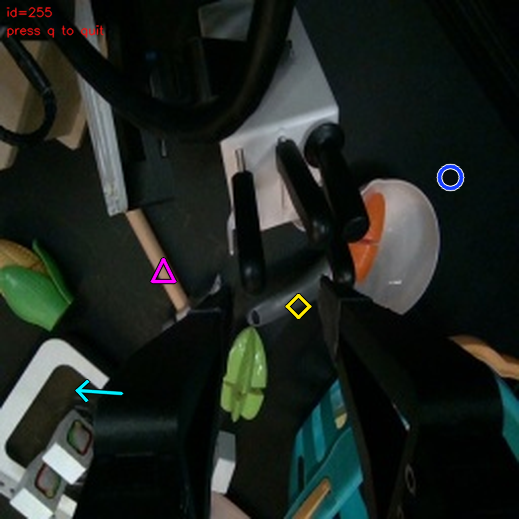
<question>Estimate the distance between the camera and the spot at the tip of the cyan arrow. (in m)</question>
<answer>0.321 meters</answer>
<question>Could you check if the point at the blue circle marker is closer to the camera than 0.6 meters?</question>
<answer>yes</answer>
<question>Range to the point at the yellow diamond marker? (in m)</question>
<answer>0.322 meters</answer>
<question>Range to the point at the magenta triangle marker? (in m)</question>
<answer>0.312 meters</answer>
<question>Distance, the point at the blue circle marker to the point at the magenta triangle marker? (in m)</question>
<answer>0.304 meters</answer>
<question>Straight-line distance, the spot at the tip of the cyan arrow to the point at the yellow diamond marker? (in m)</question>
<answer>0.234 meters</answer>
